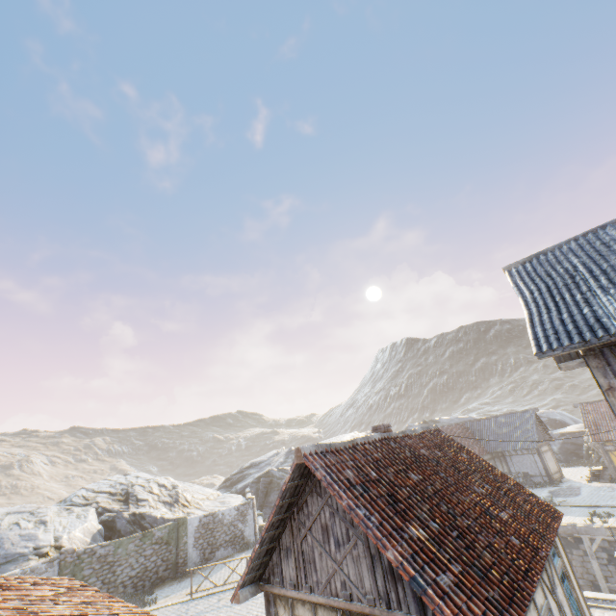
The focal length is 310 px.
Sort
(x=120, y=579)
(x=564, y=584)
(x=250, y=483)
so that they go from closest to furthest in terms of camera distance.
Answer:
1. (x=564, y=584)
2. (x=120, y=579)
3. (x=250, y=483)

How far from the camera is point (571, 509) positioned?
1938 centimetres

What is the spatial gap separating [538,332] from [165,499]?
32.5m

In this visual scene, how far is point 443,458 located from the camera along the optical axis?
9.73 m

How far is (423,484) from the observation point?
7.71m

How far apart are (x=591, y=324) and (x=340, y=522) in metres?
6.61

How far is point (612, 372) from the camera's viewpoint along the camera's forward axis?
19.6 feet

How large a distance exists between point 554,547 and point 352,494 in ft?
20.0

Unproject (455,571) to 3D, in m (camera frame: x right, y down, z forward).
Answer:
(2.57, 4.57, 5.35)

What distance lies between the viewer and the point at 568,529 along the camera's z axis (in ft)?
54.9

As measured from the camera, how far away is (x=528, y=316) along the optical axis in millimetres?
7402

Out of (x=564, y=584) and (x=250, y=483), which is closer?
(x=564, y=584)

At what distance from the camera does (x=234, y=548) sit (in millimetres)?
22797

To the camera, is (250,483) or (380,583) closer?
(380,583)

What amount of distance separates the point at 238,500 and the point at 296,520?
95.4 ft

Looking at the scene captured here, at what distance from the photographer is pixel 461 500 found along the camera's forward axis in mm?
7699

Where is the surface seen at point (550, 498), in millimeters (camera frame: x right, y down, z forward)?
(17684, 13887, 22500)

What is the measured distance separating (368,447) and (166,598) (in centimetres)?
1712

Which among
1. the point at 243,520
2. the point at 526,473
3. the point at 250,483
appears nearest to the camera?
the point at 243,520

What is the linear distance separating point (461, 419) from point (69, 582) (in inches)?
2002

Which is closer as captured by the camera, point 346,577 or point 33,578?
point 346,577

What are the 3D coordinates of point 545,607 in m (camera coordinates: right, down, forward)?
(4.62, 5.83, 5.99)

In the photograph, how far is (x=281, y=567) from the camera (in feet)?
24.6
